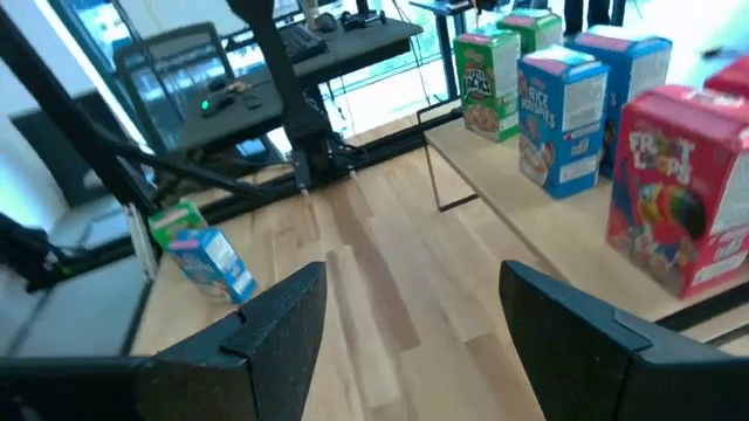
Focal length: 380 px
To slide the red box @ 677,227 toward the centre of the photo, which side of it should you push on, left or right? right
Someone facing the camera is told to glance toward the red box @ 677,227. With 12 o'clock straight ahead, should they glance nearer 3 o'clock or 9 o'clock? 9 o'clock
Say the green cereal box @ 487,47 is blown rightward. Does it drift toward the edge or the middle of the image? the edge
Suppose the green cereal box @ 487,47 and a cup placed at the exact middle of the image trade positions. Which way does the green cereal box @ 487,47 travel, left or right? left
